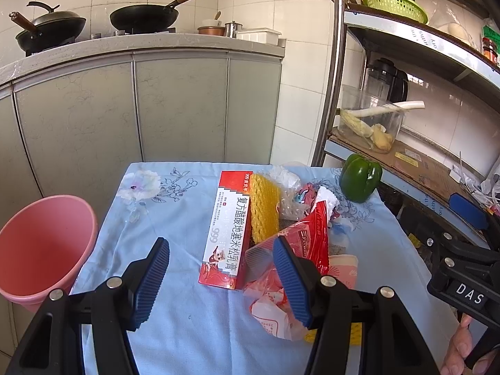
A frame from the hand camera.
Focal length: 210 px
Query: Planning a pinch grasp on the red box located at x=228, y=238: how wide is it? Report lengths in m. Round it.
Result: The red box located at x=228, y=238 measures 0.04 meters across.
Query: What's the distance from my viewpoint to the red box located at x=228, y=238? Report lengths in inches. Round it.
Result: Along the camera's viewing axis, the red box located at x=228, y=238 is 9 inches out.
